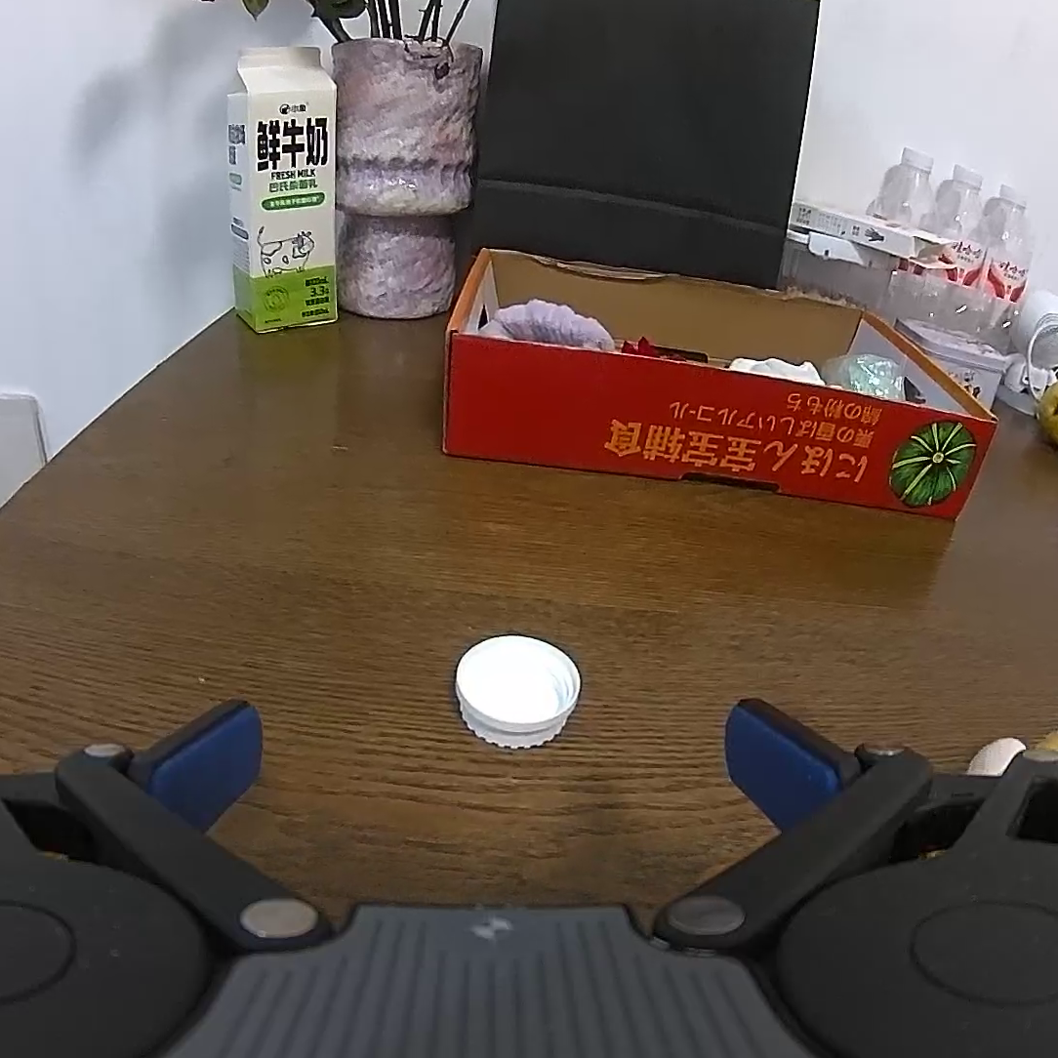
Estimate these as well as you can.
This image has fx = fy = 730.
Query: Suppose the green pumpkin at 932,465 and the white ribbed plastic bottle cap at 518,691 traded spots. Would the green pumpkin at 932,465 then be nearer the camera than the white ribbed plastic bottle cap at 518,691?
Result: yes
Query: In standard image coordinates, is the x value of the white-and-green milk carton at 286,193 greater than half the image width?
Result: no
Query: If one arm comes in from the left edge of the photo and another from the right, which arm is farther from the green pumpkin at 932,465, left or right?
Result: left
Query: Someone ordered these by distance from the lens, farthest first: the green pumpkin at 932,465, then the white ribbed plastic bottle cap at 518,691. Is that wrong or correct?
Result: correct
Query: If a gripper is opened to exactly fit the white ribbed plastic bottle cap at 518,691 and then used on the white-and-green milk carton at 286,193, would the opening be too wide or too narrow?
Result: too narrow
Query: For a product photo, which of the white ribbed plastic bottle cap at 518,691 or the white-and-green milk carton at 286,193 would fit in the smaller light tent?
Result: the white ribbed plastic bottle cap
